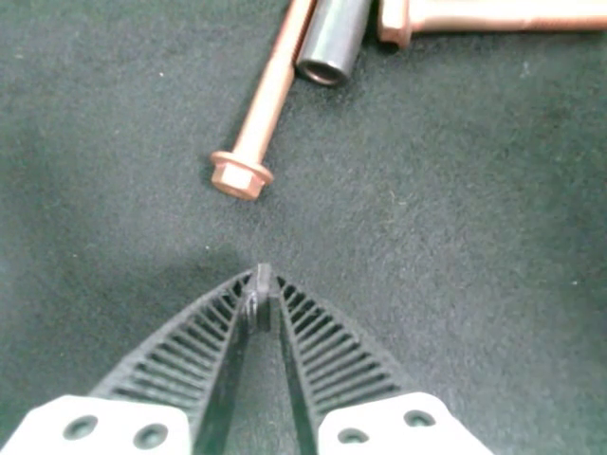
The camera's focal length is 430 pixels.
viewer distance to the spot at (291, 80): 14.2 centimetres
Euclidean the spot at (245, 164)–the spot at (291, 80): 3.6 centimetres
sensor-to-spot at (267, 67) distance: 14.0 centimetres
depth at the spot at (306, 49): 13.4 centimetres
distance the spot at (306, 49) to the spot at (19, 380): 14.5 centimetres
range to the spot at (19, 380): 14.4 centimetres
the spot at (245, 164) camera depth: 12.8 centimetres
